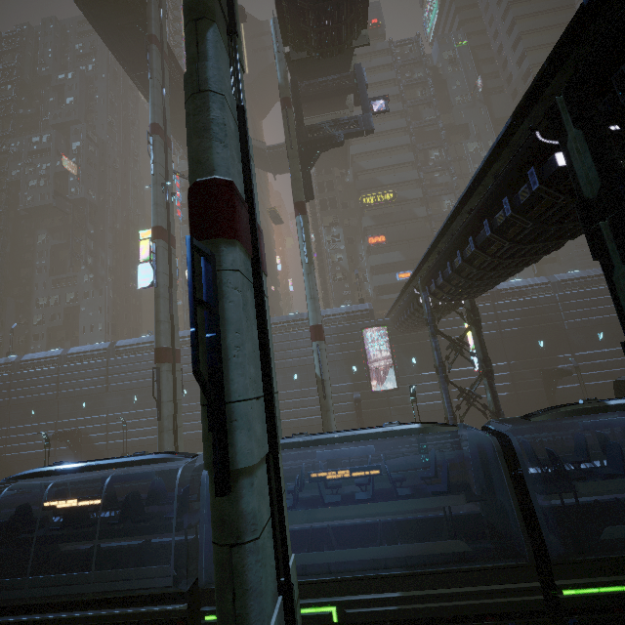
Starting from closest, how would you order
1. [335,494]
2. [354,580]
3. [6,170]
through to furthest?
1. [354,580]
2. [335,494]
3. [6,170]

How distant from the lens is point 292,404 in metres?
32.0

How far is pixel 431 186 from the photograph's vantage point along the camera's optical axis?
48.8 meters

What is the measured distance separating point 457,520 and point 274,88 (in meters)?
78.4

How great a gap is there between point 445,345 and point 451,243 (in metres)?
20.6

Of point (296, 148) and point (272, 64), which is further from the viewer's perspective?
point (272, 64)

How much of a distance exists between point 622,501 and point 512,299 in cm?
2694

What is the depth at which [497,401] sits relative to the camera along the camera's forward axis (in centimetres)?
1762

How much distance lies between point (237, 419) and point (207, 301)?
1756 millimetres

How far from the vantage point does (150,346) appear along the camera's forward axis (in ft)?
117

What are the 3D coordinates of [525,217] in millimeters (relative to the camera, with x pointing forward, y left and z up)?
(8875, -6060, 2704)

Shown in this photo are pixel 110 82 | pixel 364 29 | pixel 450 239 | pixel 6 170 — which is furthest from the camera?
pixel 110 82

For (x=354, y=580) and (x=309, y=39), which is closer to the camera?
(x=354, y=580)

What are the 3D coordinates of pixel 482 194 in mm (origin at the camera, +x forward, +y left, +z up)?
(10641, -5802, 4007)

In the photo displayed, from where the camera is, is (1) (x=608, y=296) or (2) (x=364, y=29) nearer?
(2) (x=364, y=29)

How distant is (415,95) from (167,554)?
6436cm

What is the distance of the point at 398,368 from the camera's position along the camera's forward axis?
1248 inches

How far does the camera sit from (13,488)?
1233 inches

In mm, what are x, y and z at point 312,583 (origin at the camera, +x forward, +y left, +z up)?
(7512, 12, -6514)

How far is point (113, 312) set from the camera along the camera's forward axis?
54.5 m

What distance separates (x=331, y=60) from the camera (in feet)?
79.7

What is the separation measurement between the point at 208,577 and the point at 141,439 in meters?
30.1

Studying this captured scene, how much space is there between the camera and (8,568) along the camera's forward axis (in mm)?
9930
